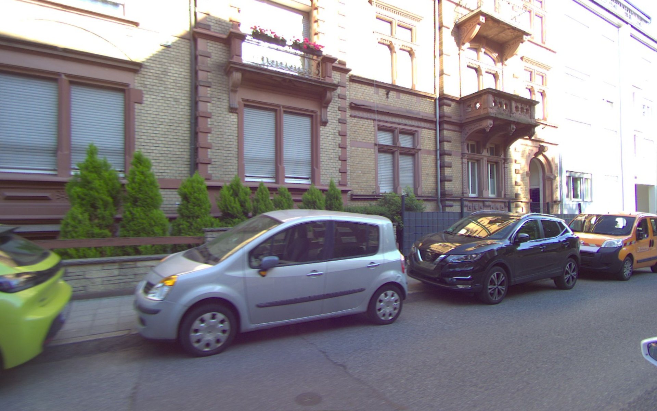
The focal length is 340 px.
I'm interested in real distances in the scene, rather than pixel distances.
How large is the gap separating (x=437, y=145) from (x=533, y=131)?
705 cm

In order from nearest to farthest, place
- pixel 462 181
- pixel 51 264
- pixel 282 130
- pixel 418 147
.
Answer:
pixel 51 264 → pixel 282 130 → pixel 418 147 → pixel 462 181

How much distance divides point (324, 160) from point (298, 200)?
2150 millimetres

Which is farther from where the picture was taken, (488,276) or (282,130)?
(282,130)

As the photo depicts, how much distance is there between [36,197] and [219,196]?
374 centimetres

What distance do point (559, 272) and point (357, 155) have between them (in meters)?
6.61

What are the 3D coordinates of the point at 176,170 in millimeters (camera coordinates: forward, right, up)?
(8627, -3965, 936)

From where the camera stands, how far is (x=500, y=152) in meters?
15.2

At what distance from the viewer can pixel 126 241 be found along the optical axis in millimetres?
6168

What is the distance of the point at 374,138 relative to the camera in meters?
11.8

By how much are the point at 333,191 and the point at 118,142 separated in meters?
5.46

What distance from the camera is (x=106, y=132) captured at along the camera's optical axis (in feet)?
26.3

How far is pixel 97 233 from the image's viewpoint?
6556 millimetres

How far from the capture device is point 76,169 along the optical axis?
7.77 meters

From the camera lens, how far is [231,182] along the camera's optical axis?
8.19 m

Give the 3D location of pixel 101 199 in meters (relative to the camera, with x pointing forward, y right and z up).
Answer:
(6.67, -4.54, 0.17)

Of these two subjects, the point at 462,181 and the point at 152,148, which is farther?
the point at 462,181

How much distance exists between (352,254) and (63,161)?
7054mm

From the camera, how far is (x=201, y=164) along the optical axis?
870cm

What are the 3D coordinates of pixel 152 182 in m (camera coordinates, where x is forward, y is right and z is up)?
(7.22, -3.82, 0.52)

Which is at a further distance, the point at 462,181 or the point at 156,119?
the point at 462,181

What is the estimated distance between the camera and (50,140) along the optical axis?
24.6ft

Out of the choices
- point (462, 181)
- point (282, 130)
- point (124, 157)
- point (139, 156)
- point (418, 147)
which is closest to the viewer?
point (139, 156)
